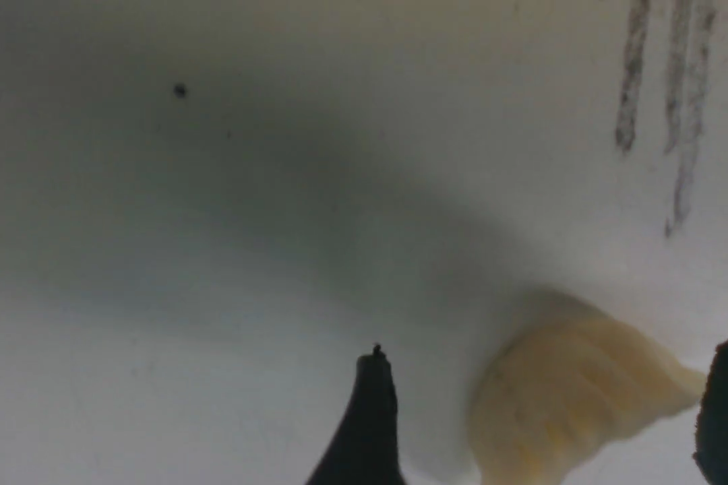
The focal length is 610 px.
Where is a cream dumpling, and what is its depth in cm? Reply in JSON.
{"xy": [566, 397], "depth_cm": 13.0}
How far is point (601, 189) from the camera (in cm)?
14.1
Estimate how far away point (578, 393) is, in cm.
12.9
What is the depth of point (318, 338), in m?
0.15
